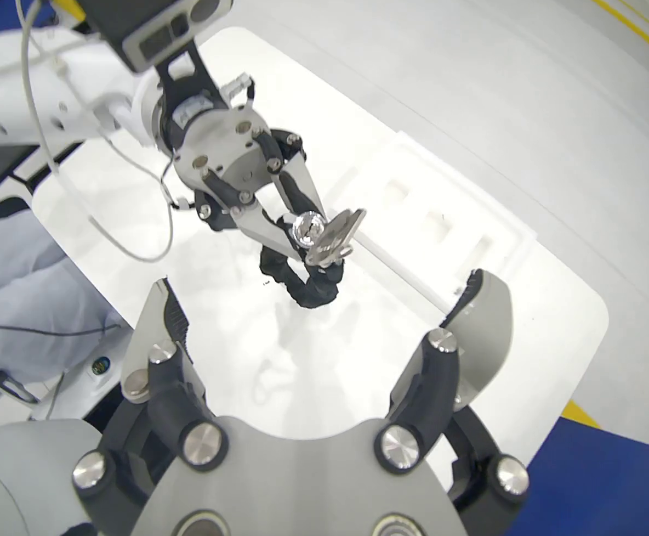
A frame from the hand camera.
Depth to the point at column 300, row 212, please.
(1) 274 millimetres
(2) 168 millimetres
(2)
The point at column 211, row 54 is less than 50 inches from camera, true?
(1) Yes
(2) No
(1)
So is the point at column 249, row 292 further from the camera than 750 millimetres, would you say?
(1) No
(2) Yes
(1)
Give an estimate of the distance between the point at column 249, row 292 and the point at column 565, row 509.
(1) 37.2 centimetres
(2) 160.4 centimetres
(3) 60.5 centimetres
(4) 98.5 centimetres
(3)
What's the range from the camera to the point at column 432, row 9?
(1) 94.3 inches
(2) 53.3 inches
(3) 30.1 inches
(2)
